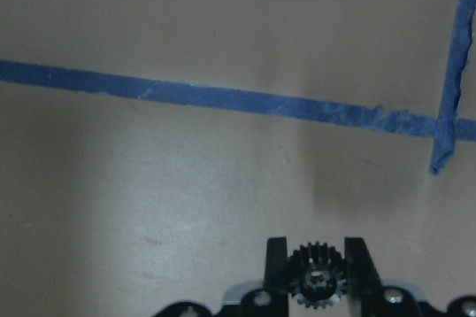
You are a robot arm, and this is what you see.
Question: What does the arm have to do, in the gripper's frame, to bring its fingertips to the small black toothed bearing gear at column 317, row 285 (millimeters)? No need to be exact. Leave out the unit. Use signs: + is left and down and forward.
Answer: (+0, +3, -11)

